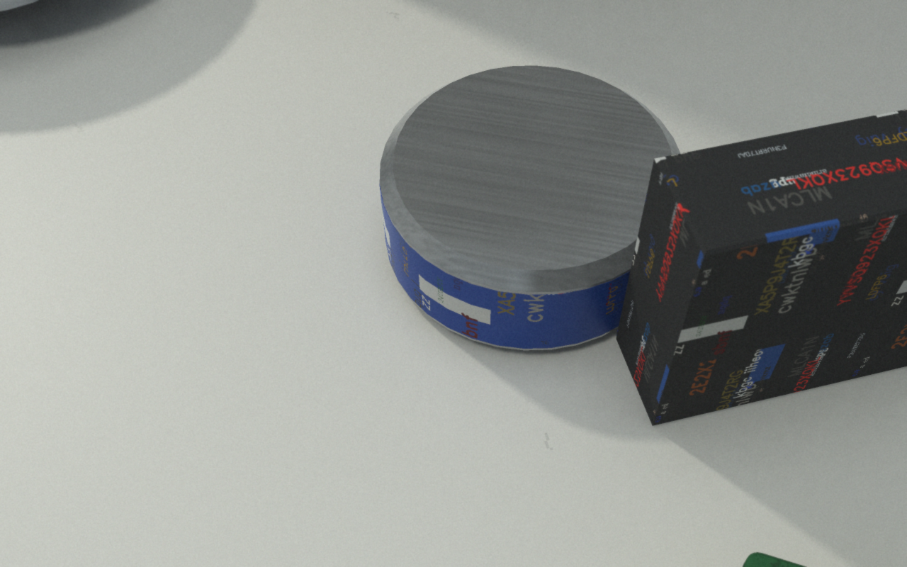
**Question:** What is the depth value of the point at (672, 290)? Answer in a sentence.
**Answer:** I'd say 22.7 centimeters.

**Question:** Quick one: depth of the can near (520, 203)? Answer in a sentence.
**Answer:** The depth is 26.4 centimeters.

**Question:** In this image, which is closer: the point at (383, 553) or the point at (708, 248)? Answer in a sentence.
**Answer:** The point at (708, 248) is closer to the camera.

**Question:** Camera distance of the point at (786, 232)? Tell me briefly.
**Answer:** 20.6 centimeters or so.

